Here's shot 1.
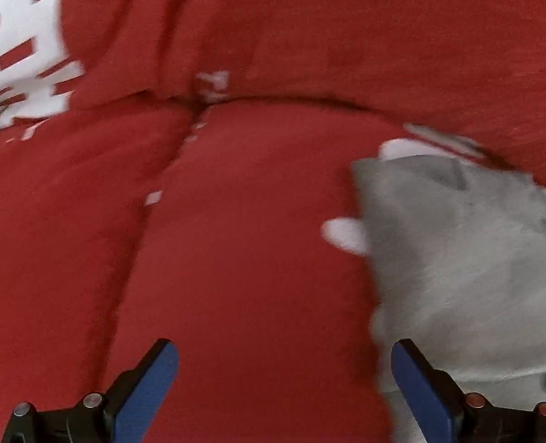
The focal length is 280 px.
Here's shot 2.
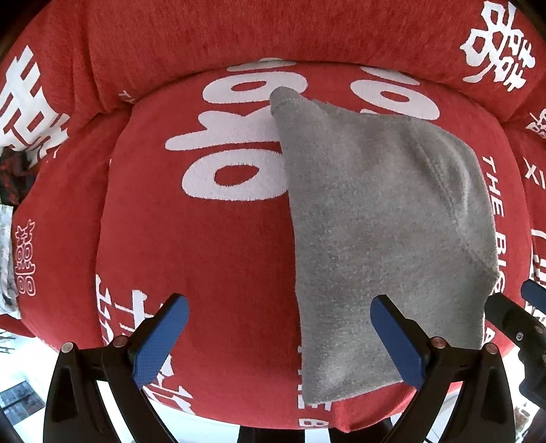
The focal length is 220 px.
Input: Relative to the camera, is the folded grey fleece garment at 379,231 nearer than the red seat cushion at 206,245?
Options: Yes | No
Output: Yes
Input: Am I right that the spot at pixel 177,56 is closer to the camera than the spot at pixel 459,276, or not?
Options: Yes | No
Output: No
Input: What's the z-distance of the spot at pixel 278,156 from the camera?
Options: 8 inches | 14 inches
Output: 8 inches
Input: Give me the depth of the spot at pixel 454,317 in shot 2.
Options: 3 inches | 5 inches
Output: 5 inches
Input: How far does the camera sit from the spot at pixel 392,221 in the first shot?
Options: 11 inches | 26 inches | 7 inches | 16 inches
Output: 7 inches
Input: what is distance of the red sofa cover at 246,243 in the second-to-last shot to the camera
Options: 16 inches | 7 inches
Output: 7 inches
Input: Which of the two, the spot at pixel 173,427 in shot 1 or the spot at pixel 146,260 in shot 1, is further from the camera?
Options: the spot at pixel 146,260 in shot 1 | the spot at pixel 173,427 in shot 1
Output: the spot at pixel 146,260 in shot 1
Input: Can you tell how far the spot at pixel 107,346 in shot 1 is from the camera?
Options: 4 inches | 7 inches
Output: 7 inches
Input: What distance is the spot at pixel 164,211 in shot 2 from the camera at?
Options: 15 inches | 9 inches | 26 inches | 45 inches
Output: 9 inches
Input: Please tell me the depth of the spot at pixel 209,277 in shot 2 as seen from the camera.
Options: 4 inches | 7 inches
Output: 7 inches
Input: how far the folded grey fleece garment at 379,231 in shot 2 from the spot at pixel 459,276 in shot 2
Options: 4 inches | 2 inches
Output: 4 inches
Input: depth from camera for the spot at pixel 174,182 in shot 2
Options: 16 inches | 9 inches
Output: 9 inches
